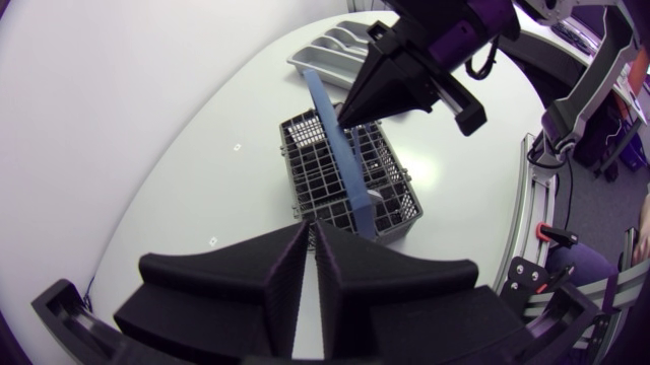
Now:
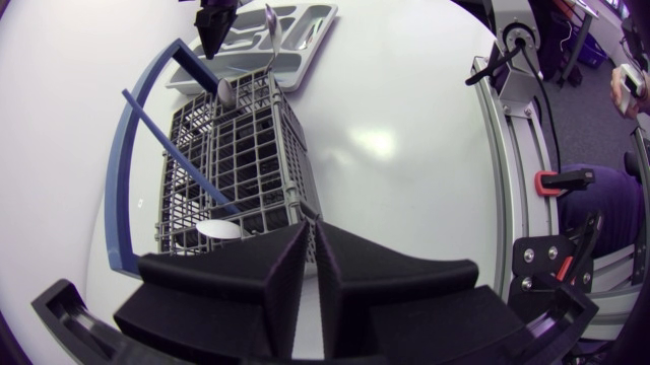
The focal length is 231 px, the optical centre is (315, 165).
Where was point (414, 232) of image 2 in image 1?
[455, 232]
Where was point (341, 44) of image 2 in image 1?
hidden
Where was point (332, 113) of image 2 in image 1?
[424, 137]
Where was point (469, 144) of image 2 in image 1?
[503, 190]
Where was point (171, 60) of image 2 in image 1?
[279, 34]
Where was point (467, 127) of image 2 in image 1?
[506, 179]
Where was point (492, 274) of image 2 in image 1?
[493, 278]
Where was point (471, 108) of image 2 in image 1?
[512, 170]
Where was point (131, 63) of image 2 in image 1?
[246, 24]
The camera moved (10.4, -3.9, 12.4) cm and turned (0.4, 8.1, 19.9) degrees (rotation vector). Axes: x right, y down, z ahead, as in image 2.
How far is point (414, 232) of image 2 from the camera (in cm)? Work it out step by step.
Same point in image 1: (455, 232)
Lens distortion: too large to triangulate
Estimated depth ≈ 23.5 cm
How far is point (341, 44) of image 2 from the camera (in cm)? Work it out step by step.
Same point in image 1: hidden, so can't triangulate
Estimated depth ≈ 40.7 cm
